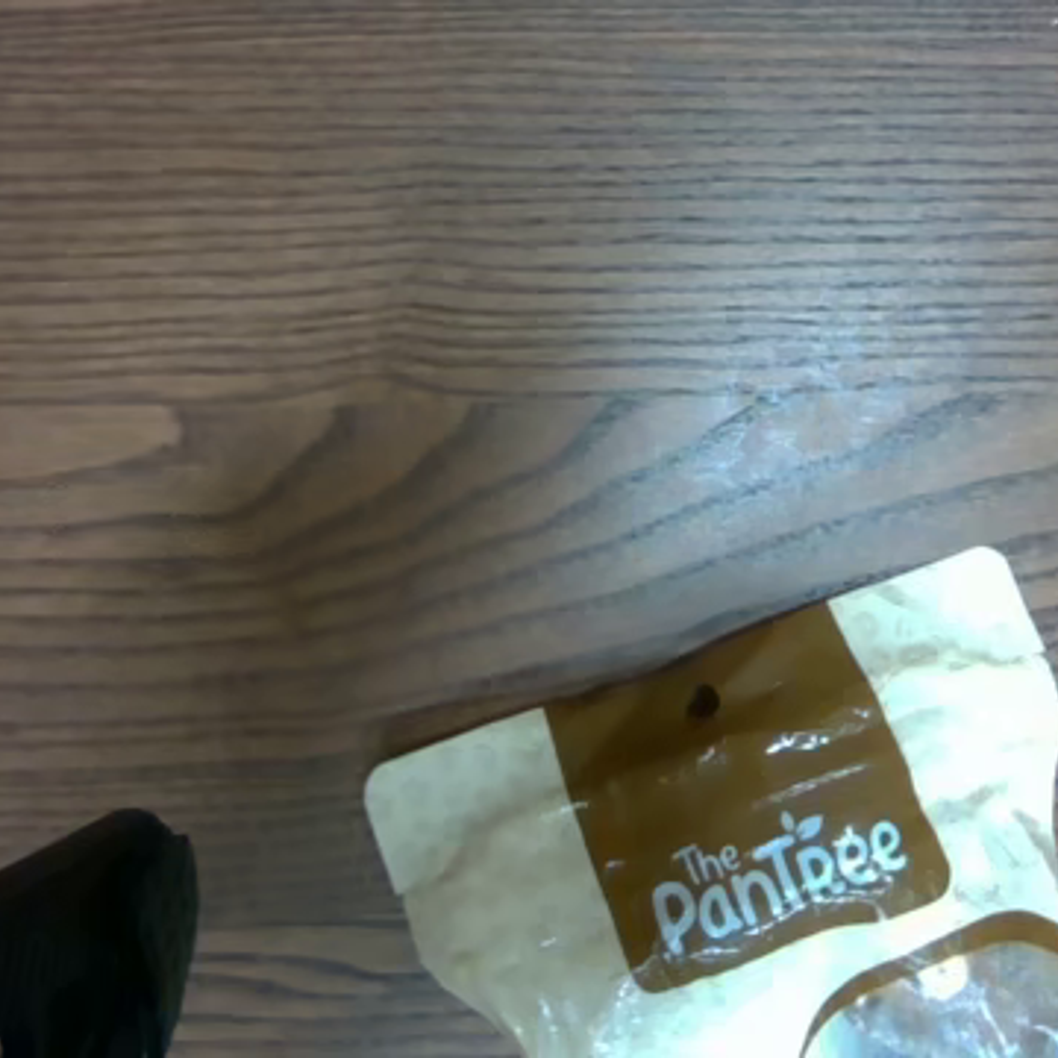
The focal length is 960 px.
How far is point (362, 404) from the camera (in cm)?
21.6
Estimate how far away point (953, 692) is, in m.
0.214
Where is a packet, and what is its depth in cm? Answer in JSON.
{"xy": [721, 862], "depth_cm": 20.0}
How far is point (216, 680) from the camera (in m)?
0.219
